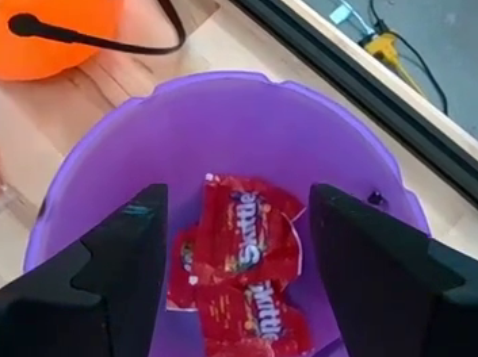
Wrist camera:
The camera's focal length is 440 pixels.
[INFO] the red packet located at x=253, y=326 lateral offset relative to the gripper: right 2 cm
[INFO] tool tip to the purple bucket located at x=220, y=122: 13 cm
[INFO] jaw tips to the red packet located at x=253, y=326 forward along the tool axis: 12 cm
